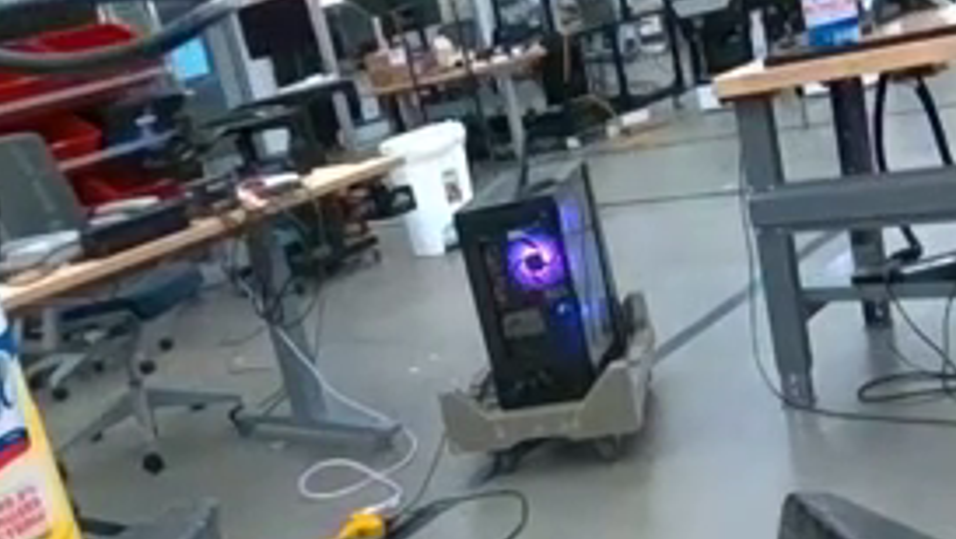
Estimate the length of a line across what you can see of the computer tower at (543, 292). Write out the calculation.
True size ≈ 47.9 cm
Edges: (522, 197), (568, 401)
Size in the image = √((568 - 522)² + (401 - 197)²) = 209 px
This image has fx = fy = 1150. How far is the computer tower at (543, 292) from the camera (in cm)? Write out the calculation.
Depth = focal length · true size / size in the image = 1150 · 47.9 / 209 = 263.6 cm
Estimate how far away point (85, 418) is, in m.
3.878
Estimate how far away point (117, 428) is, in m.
3.695
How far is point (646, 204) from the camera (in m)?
4.901
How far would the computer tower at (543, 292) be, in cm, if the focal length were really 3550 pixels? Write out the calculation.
Depth = focal length · true size / size in the image = 3550 · 47.9 / 209 = 813.6 cm
